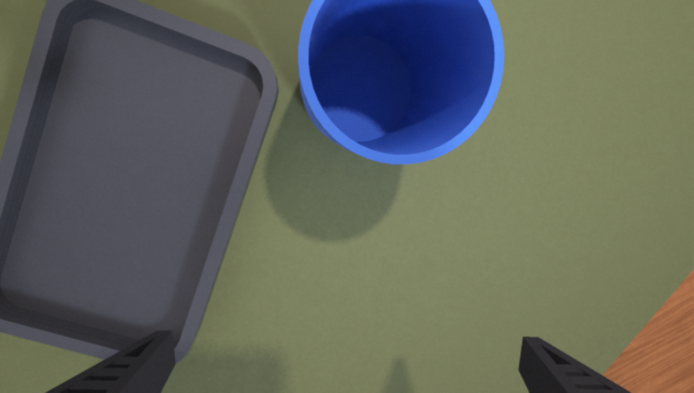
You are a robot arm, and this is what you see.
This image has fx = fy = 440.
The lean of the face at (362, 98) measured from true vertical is 90 degrees.
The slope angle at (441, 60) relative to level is 88 degrees.
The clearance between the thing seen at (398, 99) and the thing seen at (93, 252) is 0.9 cm.
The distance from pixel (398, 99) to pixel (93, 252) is 13.4 cm.
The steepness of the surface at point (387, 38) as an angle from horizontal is 87 degrees.
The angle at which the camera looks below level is 80 degrees.
